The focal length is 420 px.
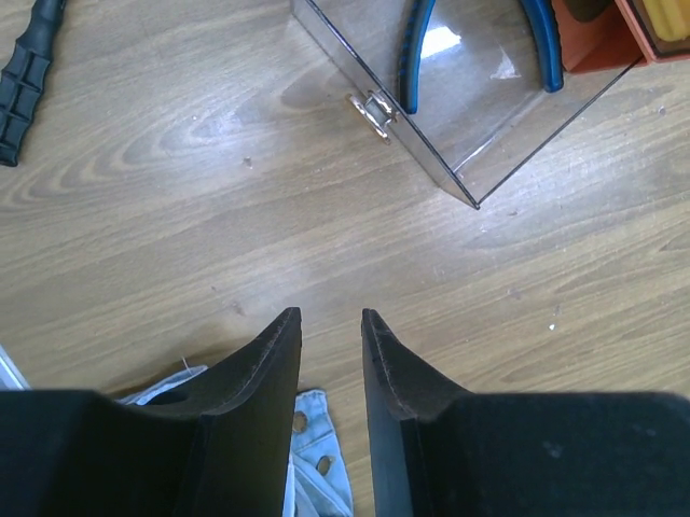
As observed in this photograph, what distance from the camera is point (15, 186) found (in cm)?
27.7

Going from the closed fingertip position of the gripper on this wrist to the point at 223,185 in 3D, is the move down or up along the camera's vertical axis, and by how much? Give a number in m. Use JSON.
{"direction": "up", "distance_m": 0.073}

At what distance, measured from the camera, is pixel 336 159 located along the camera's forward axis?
29.8 cm

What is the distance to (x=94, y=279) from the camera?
0.303 m

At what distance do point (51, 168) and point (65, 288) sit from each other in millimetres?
85

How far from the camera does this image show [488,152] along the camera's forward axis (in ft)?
1.019

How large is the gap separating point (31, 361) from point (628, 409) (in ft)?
1.284

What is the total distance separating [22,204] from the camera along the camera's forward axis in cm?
28.0

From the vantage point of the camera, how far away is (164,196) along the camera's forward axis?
29.1cm

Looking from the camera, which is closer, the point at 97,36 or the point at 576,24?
the point at 97,36

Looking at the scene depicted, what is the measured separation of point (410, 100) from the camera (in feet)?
0.897

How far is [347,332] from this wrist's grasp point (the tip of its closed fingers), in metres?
0.197

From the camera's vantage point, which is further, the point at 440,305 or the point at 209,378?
the point at 440,305

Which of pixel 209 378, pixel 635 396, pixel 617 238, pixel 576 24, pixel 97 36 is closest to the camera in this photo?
pixel 635 396

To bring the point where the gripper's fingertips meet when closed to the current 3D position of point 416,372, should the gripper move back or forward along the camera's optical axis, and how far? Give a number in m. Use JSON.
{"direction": "back", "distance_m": 0.062}

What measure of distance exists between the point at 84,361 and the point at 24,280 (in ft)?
0.241

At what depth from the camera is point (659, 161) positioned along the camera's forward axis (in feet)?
1.087

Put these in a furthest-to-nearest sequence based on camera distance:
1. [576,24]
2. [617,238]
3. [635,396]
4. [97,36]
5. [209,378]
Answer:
[617,238] > [576,24] > [97,36] > [209,378] > [635,396]

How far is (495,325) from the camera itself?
1.180ft

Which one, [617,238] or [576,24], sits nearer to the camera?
[576,24]

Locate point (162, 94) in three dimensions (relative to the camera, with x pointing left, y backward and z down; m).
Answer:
(0.120, -0.270, -0.109)

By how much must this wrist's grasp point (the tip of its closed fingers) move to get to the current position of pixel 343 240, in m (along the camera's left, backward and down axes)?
(-0.003, -0.169, -0.036)

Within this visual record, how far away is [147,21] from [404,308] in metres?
0.266

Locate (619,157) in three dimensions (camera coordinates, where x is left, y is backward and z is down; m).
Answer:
(-0.212, -0.326, -0.083)

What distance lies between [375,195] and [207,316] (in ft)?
0.515

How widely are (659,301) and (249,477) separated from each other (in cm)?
42.4

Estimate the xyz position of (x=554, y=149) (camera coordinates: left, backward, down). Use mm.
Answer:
(-157, -317, -87)
